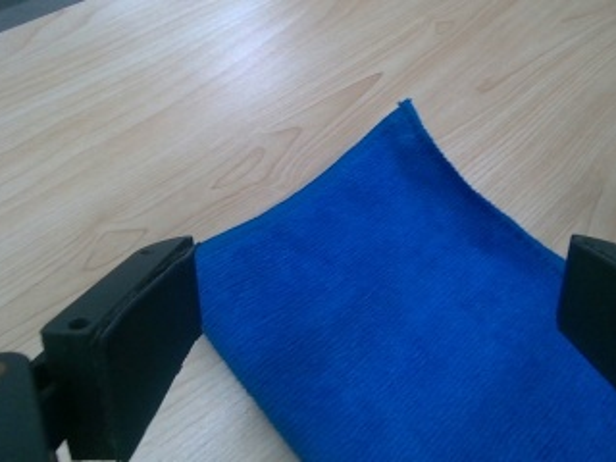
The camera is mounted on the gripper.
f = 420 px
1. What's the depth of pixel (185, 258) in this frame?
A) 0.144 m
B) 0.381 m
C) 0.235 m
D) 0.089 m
D
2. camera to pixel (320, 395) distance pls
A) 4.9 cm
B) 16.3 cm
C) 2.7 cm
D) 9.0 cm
B
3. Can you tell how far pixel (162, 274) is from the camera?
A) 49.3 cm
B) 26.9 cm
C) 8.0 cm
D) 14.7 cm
C
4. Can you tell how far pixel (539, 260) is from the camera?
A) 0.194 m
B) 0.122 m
A
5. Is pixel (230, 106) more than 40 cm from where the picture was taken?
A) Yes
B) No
B
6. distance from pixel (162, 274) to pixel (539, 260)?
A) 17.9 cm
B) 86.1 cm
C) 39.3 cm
A
